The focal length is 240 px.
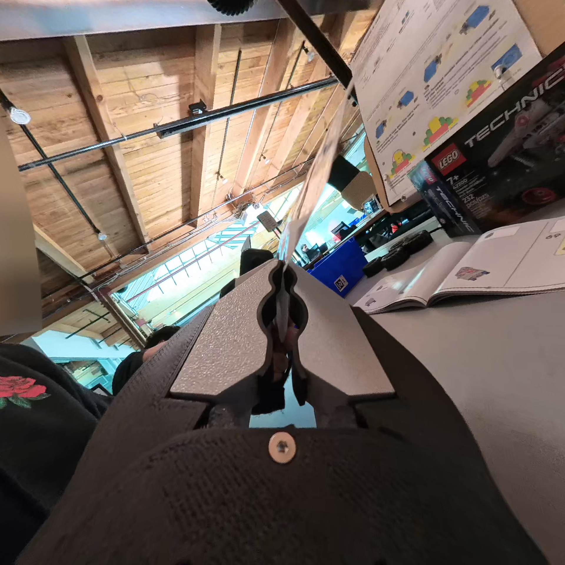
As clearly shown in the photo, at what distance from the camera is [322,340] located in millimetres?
80

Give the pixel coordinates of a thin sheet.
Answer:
(317, 171)

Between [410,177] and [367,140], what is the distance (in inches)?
10.00

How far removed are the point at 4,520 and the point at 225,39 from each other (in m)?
3.967

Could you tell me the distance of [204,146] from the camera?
3568mm

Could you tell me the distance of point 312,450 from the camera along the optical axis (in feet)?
0.161

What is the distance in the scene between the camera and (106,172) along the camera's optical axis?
3153 mm

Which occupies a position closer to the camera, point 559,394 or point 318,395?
point 318,395

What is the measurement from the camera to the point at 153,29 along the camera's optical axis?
2.226 metres

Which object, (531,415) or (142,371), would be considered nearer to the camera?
(142,371)

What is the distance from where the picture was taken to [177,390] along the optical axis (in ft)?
0.212

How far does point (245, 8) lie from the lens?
102.9 cm

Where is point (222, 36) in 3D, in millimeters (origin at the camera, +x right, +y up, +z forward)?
(-687, 2798, 2691)

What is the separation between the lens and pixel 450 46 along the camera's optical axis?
1.328 feet

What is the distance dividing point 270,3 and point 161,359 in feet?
8.145

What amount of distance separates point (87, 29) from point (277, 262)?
213.5 centimetres

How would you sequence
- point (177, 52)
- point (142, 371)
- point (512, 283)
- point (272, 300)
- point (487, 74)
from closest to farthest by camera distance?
1. point (142, 371)
2. point (272, 300)
3. point (512, 283)
4. point (487, 74)
5. point (177, 52)

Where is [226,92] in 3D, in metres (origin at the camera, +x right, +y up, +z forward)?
(-0.806, 2.713, 3.391)
